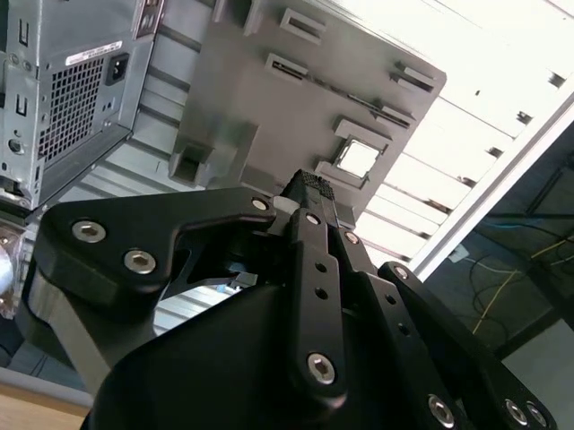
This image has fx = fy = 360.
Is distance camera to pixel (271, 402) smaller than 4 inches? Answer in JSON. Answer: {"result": true}
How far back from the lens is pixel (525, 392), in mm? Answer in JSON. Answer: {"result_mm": 90}
